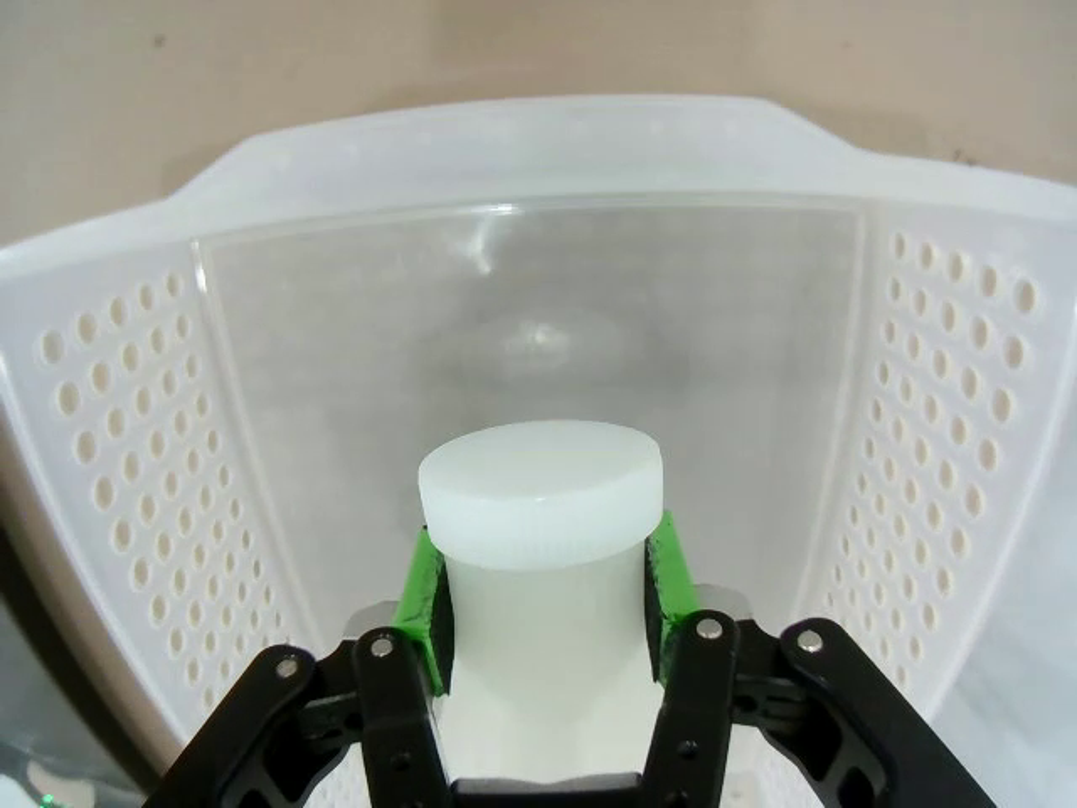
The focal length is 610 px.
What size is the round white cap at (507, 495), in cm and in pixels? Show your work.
Actual size ≈ 5.2 cm
Opposite edges: (421, 495), (662, 495)
Size in the image = 662 - 421 = 241 px
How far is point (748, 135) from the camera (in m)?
0.068
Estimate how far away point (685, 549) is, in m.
0.190
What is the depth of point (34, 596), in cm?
20.5
